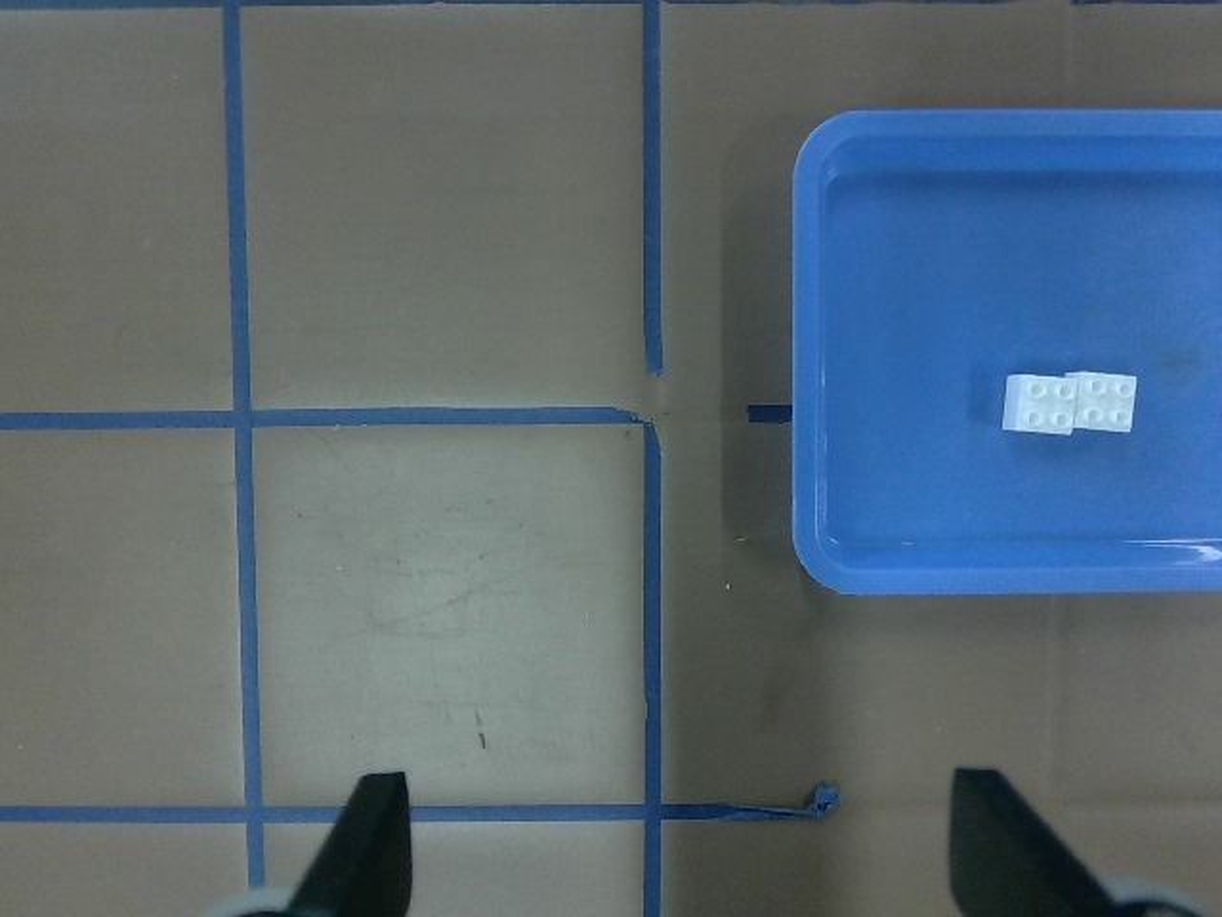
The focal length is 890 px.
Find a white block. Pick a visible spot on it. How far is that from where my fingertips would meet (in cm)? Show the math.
Where the fingertips would meet: at (684, 779), depth ≈ 16.0 cm
White block: at (1041, 402), depth ≈ 49.8 cm
Ahead = object depth − fingertip depth = 49.8 − 16.0 = 33.8 cm
Right of the fingertips ≈ 22.7 cm
Down from the fingertips ≈ -9.1 cm
Straight-line distance = √(ahead² + right² + down²) = √(33.8² + 22.7² + (-9.1)²) = 41.7 cm
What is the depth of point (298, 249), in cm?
51.0
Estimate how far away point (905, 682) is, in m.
0.527
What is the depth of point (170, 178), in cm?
50.7
